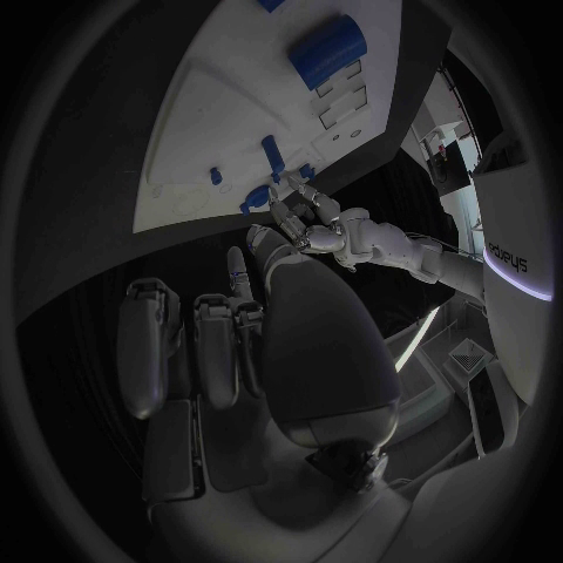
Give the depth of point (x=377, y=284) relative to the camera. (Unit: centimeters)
Its depth is about 110.9 cm.
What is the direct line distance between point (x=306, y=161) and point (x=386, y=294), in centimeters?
~121.1 cm
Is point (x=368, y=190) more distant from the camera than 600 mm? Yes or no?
yes
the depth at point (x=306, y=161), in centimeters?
It's roughly 27.8 cm from the lens.
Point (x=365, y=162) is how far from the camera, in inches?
Around 17.6 in.
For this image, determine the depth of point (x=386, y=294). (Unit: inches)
It's 43.8 in away.
